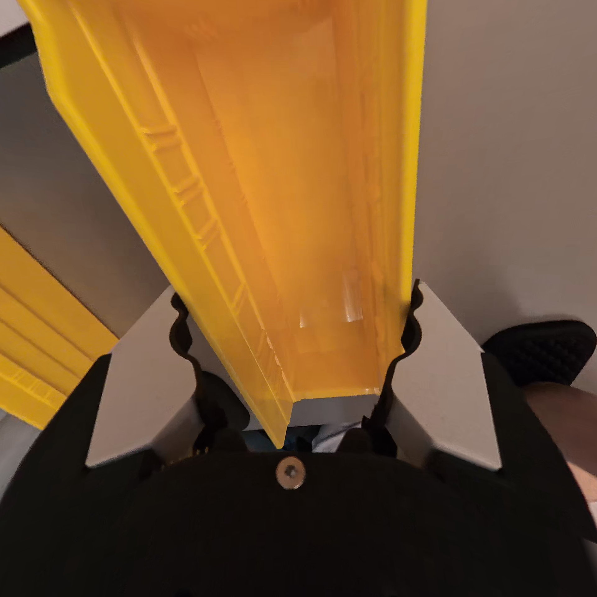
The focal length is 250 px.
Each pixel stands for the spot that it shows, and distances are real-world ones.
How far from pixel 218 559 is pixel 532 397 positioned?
45.6cm

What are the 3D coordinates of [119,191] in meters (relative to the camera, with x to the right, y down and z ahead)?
(-0.066, -0.040, 0.093)

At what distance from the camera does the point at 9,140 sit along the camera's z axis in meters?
0.219

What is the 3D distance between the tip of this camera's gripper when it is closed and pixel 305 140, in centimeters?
9.8

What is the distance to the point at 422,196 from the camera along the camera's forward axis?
0.753 feet

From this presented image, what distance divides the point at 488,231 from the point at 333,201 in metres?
0.166

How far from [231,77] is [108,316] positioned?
0.329 meters

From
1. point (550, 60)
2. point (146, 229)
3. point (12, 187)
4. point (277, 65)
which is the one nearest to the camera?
point (146, 229)

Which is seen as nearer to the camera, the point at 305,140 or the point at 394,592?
the point at 394,592

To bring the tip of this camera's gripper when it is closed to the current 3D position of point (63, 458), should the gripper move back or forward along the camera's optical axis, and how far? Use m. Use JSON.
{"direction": "back", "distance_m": 0.096}

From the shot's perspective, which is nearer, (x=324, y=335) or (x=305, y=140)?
(x=305, y=140)

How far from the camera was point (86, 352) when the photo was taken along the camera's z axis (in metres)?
0.318

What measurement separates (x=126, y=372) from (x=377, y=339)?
0.538ft

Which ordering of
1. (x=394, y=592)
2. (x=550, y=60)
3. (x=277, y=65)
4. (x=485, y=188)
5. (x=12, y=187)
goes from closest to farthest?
(x=394, y=592), (x=277, y=65), (x=550, y=60), (x=485, y=188), (x=12, y=187)

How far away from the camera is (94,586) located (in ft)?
0.124

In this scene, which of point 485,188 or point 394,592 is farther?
point 485,188

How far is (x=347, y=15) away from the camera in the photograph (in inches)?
4.56

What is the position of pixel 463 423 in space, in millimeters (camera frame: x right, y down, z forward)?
(41, 31, 62)

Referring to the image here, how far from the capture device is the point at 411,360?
80mm

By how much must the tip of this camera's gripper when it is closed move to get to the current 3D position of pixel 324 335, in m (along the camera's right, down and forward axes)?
(0.030, 0.056, 0.124)

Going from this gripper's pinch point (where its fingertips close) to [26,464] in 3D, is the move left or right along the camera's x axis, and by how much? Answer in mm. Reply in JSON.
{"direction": "left", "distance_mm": 60}

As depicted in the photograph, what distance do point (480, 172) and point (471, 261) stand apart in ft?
0.292

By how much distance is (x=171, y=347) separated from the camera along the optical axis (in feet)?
0.278

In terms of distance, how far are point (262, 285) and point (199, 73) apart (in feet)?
0.465

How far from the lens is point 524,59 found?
0.566 feet

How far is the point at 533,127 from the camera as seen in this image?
195mm

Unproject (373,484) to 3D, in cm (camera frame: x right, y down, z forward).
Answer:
(1.5, 3.6, 4.8)
